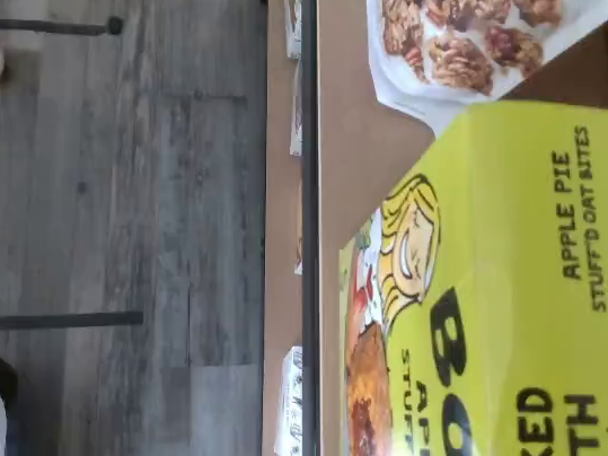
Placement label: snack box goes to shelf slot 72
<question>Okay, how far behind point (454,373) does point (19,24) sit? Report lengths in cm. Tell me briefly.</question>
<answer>Just about 95.7 cm.</answer>
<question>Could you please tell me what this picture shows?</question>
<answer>A yellow-green box of apple pie oat bites and a package picturing nut clusters are seen close up against a brown surface, with a grey plank floor off to the left.</answer>
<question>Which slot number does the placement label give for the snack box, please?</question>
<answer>Slot 72</answer>
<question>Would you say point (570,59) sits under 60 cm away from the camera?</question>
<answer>yes</answer>
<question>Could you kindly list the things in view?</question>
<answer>Yellow-green snack box, nut cluster package, brown surface, dark bars, grey plank floor</answer>
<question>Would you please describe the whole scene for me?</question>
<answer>On the right, a bright yellow-green snack box with a cartoon blonde figure sits near a package with a picture of nut clusters, over a brown surface. A dark bar runs along the edge of that surface, with parts of other items visible just past it. To the left is a grey wood-look floor with a couple of dark rods reaching in from the side.</answer>
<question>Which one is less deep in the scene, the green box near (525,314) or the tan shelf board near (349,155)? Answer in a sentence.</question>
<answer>The green box is in front.</answer>
